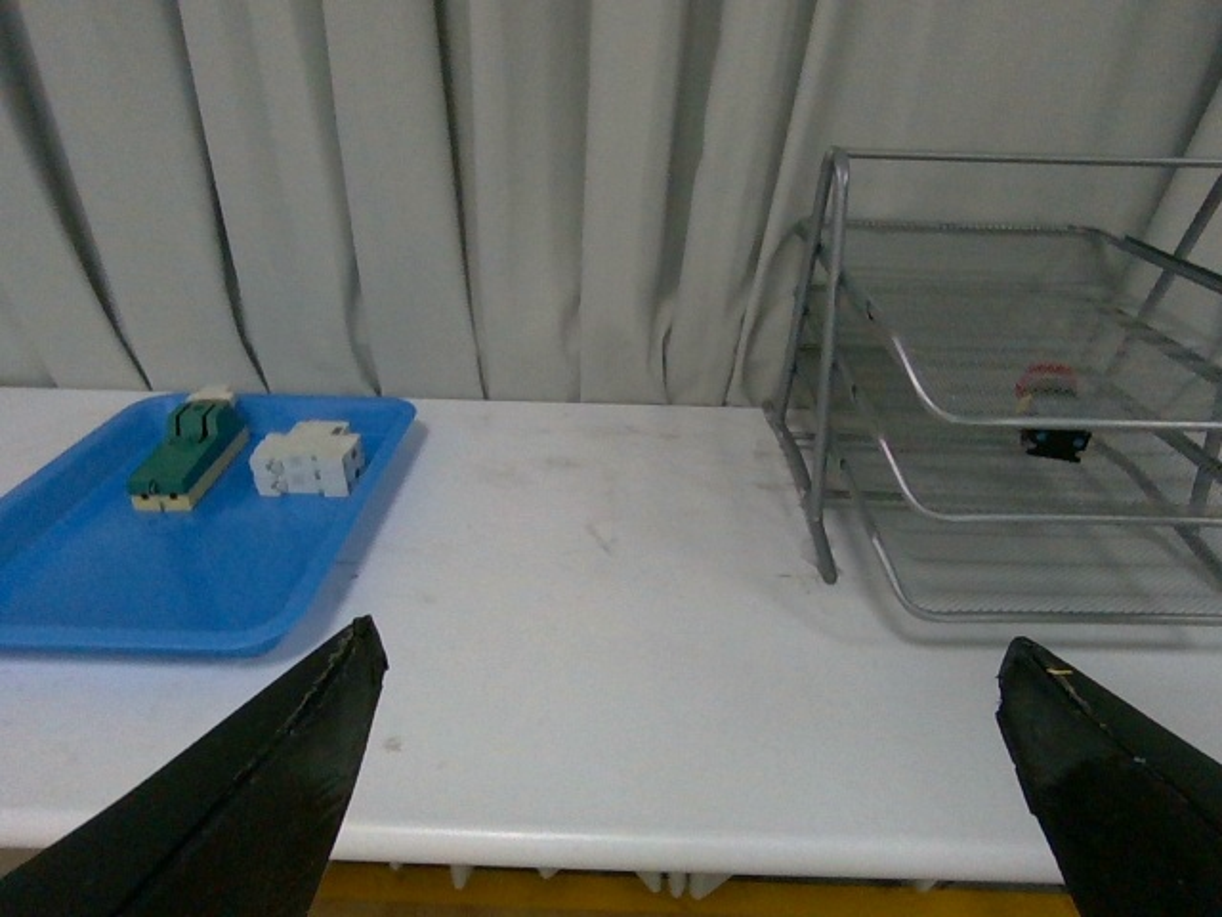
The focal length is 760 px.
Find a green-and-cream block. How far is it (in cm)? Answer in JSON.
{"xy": [186, 451], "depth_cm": 61.6}
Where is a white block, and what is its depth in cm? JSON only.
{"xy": [310, 461], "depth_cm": 60.1}
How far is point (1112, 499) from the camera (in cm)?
62.7
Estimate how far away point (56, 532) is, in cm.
57.1
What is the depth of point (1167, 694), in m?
0.450
